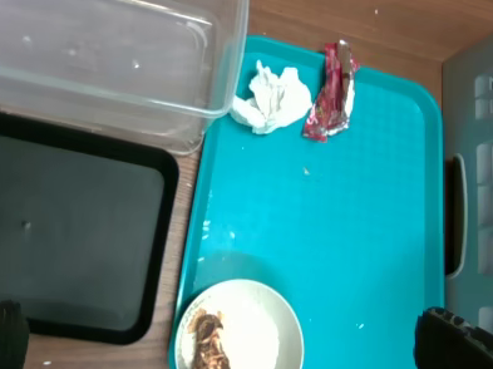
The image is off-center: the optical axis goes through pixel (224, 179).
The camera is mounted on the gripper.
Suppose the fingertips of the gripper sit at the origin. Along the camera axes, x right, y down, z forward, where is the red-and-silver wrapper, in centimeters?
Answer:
(12.3, -10.1, 38.5)
